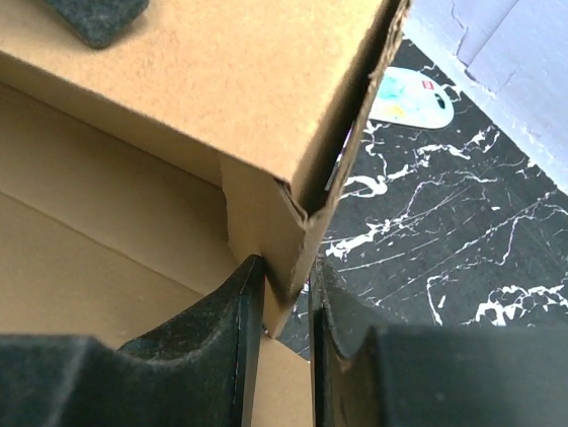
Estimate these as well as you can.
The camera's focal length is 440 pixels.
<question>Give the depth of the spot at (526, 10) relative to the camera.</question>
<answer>approx. 0.392 m</answer>
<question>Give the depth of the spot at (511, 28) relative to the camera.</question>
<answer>approx. 0.408 m</answer>
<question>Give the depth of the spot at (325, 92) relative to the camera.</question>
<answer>approx. 0.077 m</answer>
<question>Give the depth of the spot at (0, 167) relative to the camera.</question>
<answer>approx. 0.221 m</answer>
